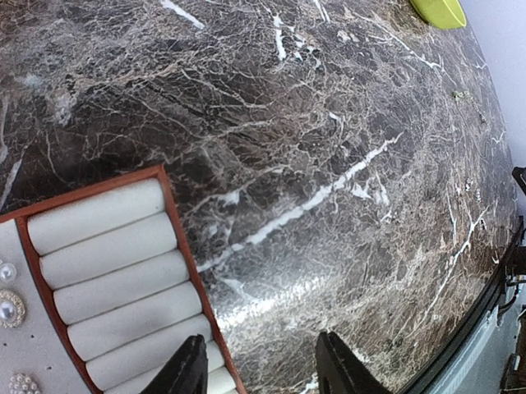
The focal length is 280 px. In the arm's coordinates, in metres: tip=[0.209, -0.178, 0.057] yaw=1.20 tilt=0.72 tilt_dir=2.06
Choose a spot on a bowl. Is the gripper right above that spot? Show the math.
Bowl: pixel (445, 14)
Where the gripper would land: (215, 314)
Error right in the picture ≈ 0.281 m
Error up in the picture ≈ 0.304 m
Picture right, in the arm's axes = (cos(yaw), sin(yaw)) = (cos(1.20), sin(1.20)) = (0.362, 0.932)
Picture up, in the arm's axes = (-sin(yaw), cos(yaw)) = (-0.932, 0.362)
Move = error right * picture right + error up * picture up = 0.281 * (0.362, 0.932) + 0.304 * (-0.932, 0.362) = (-0.182, 0.372) m
Target = tip + move = (0.209, -0.178) + (-0.182, 0.372) = (0.027, 0.194) m
Distance to move = sqrt((-0.182)^2 + 0.372^2) = 0.414 m
Lined up (within 0.02 m)? 0.414 >= 0.02, so no
